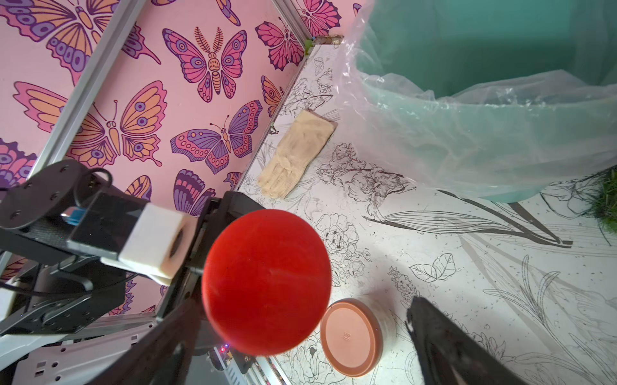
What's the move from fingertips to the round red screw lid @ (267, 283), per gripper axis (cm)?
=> 1.7 centimetres to the left, 0.7 centimetres up, 0.8 centimetres forward
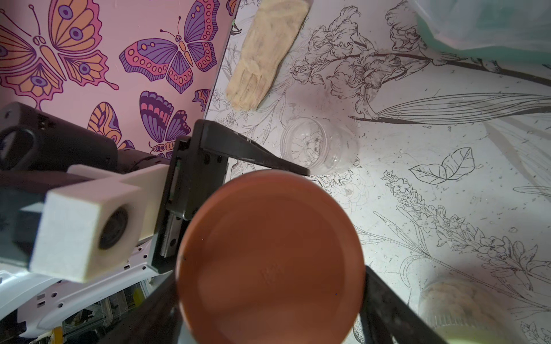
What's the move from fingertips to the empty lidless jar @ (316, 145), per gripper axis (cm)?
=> 5.2 centimetres to the right, 0.9 centimetres up, 15.4 centimetres forward
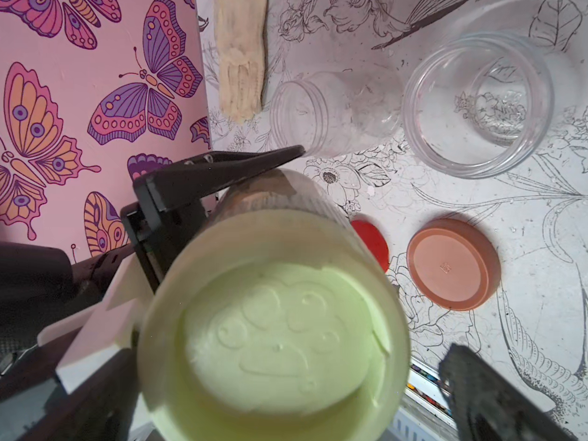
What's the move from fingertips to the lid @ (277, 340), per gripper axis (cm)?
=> 0.5 centimetres to the left, 1.2 centimetres up, 0.0 centimetres back
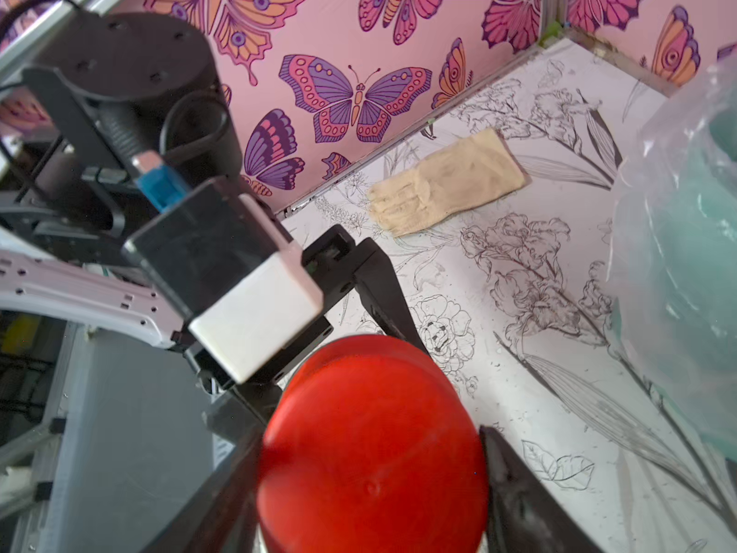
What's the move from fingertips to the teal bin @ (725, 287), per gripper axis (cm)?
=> 16.3 centimetres to the right, 1.7 centimetres up, 6.4 centimetres forward
